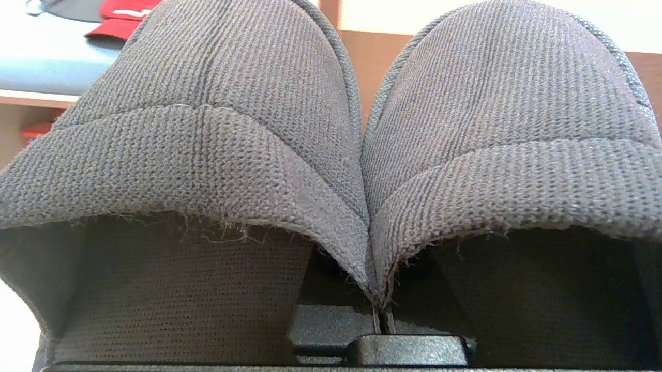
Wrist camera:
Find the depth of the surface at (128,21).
around 66.2 centimetres
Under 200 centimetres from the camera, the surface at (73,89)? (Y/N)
Y
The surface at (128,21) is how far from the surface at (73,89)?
around 18.8 centimetres
